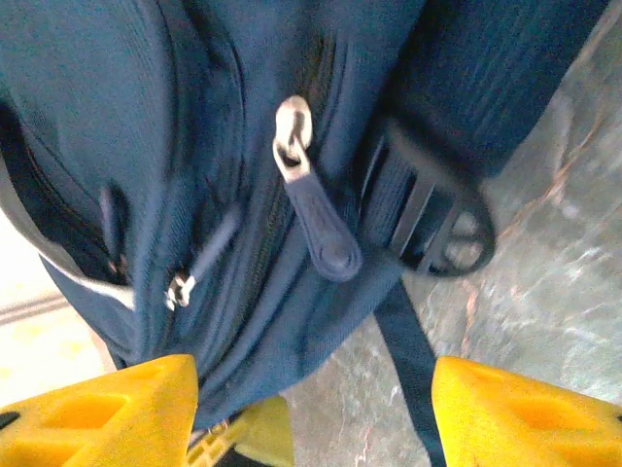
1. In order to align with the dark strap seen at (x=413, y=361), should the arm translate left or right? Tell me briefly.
Looks like right.
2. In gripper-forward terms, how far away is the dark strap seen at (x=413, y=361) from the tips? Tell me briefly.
Roughly 6.6cm ahead of the tips.
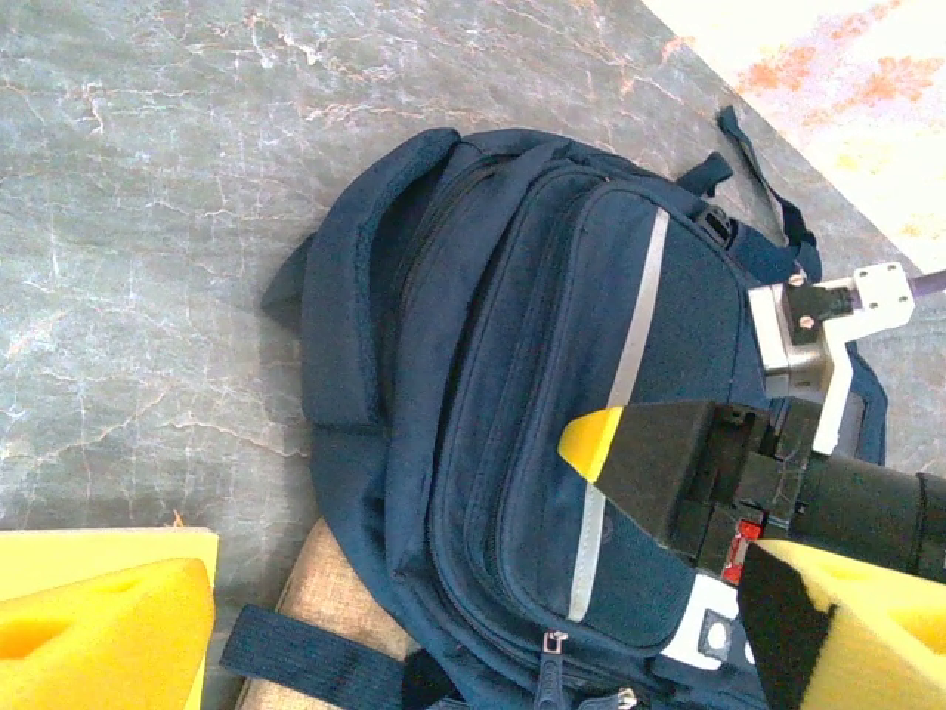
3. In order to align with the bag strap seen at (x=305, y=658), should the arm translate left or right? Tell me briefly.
Looks like left.
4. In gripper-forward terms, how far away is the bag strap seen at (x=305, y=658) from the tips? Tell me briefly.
Roughly 8.6cm ahead of the tips.
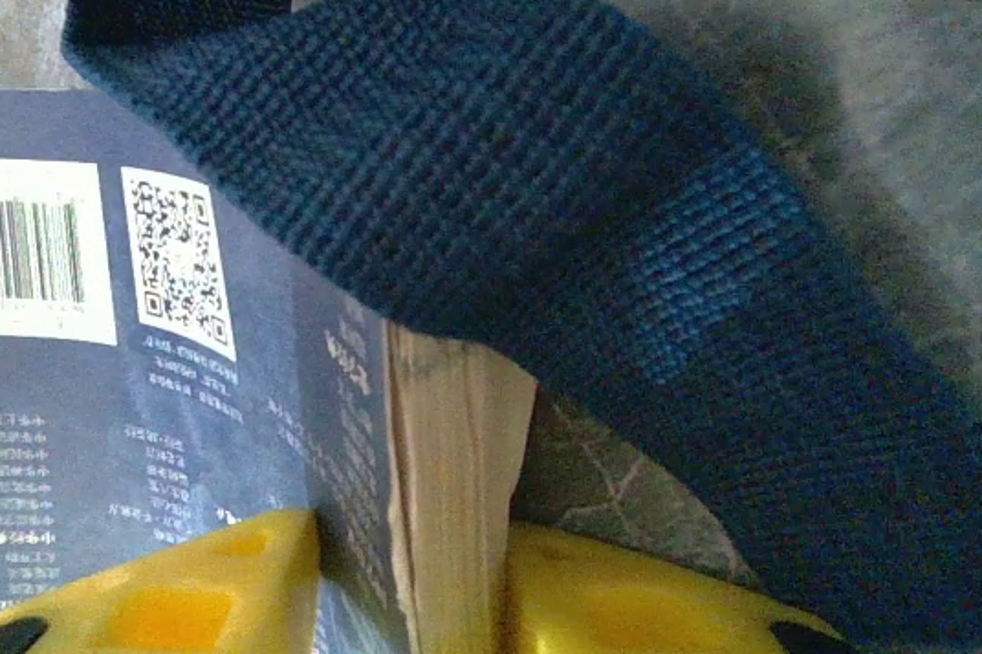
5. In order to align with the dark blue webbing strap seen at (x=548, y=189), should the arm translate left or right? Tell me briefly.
Looks like right.
